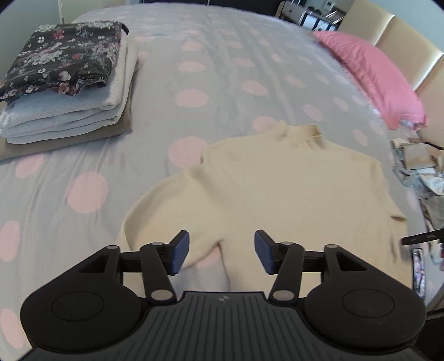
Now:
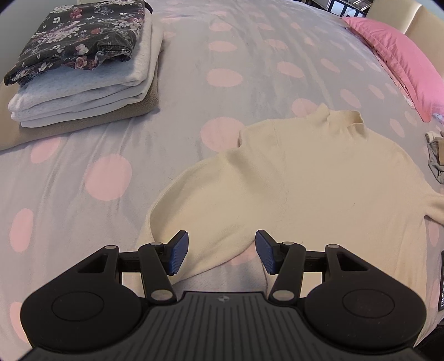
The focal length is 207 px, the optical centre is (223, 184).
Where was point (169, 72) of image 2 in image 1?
[141, 93]
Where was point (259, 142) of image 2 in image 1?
[220, 158]
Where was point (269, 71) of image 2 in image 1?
[233, 91]
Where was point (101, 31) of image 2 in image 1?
[81, 56]
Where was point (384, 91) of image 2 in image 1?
[349, 103]
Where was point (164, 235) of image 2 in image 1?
[137, 242]
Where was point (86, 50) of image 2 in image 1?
[69, 77]
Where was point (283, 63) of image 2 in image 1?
[248, 82]
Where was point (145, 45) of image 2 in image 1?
[120, 70]
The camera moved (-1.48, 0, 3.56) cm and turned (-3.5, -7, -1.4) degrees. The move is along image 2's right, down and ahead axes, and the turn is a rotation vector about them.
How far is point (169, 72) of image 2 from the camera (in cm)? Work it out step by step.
Same point in image 1: (141, 93)
Lens distortion: too large to triangulate
Depth by eye ≈ 35.0 cm
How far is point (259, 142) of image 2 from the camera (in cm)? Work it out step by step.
Same point in image 1: (220, 158)
Lens distortion: small
Without the rotation = (220, 158) rotated by (3.5, 7, 1.4) degrees = (246, 145)
Disparity in x = 246 - 259 = -13 px
Pixels from centre = 246 - 223 = 23 px
Depth = (focal length × move right - pixels from centre × move ahead) / disparity = (207 × (-1.48) - 23 × 3.56) / (-13) = (-306.36 - 81.88) / (-13) = -388.24 / (-13) = 29.9 cm
